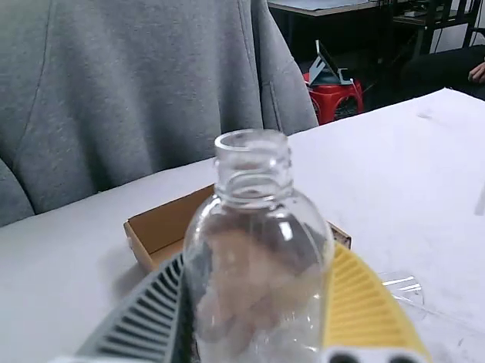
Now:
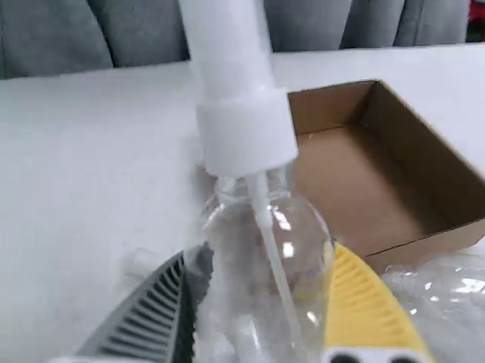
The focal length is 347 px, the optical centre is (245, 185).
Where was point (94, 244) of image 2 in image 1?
out of view
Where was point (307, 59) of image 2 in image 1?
[198, 167]
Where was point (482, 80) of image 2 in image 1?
[334, 145]
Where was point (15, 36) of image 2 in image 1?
out of view
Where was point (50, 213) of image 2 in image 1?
out of view
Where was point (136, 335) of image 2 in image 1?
on the gripper
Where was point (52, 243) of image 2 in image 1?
out of view
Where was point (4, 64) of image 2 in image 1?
out of view
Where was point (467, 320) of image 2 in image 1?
hidden
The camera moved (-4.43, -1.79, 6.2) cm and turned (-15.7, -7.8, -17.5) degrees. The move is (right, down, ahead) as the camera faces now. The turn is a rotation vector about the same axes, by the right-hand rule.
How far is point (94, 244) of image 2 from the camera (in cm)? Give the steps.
Match in image 1: out of view, so can't triangulate
Depth ≈ 24.4 cm
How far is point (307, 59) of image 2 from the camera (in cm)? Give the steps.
Match in image 1: (198, 167)
Lens distortion: small
Corrected for the turn = (198, 167) rotated by (15.7, 7.8, 17.5) degrees = (267, 63)
Disparity in x = 267 − 307 = -40 px
Pixels from centre = 267 − 245 = 22 px
Depth = (focal length × move right − pixels from centre × move ahead) / disparity = (347 × (-4.43) − 22 × 6.2) / (-40) = (-1537.21 − 136.4) / (-40) = -1673.61 / (-40) = 41.8 cm
